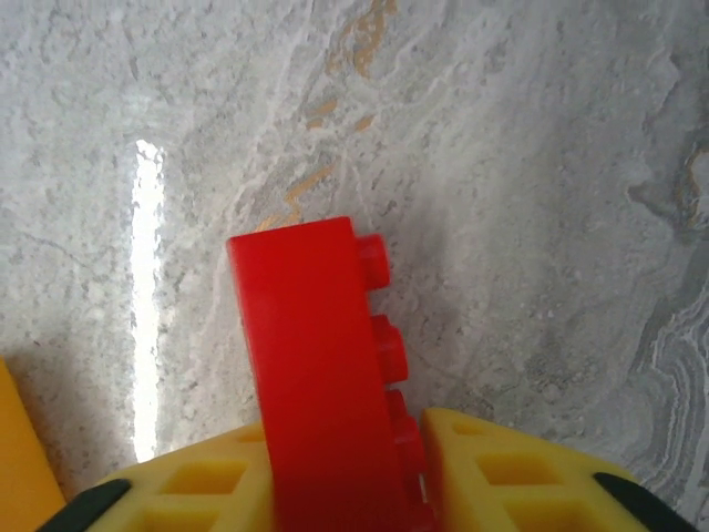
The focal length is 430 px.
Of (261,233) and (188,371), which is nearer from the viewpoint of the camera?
(261,233)

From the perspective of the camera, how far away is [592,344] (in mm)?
97

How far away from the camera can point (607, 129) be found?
9.6cm

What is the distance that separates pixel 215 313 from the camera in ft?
0.32

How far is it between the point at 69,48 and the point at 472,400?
0.12 meters

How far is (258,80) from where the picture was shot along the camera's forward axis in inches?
3.76

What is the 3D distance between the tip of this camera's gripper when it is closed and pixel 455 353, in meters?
0.03

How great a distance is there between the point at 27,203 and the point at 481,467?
0.354ft

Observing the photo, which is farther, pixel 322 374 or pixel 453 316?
pixel 453 316

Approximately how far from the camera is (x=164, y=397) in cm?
9.7

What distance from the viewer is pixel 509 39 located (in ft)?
0.31

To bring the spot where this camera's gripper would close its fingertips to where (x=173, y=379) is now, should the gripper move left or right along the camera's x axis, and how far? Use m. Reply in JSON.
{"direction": "left", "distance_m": 0.042}

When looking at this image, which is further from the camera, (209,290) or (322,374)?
(209,290)

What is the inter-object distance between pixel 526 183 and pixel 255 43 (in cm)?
6.8

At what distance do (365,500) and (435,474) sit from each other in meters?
0.01

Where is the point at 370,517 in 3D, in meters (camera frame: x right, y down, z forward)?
(0.002, 0.042, 0.071)

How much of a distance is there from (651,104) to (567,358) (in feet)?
0.20

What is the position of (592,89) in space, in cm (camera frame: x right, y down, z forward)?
(5.3, -4.0, 9.6)

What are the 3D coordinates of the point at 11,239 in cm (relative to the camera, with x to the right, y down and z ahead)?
(-7.7, -0.6, 9.6)

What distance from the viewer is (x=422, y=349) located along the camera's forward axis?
97 millimetres

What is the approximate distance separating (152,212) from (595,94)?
0.336ft

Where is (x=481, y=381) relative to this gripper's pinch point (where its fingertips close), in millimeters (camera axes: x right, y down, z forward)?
(27, -9, 4)

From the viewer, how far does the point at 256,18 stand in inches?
3.74

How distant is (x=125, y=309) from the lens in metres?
0.10
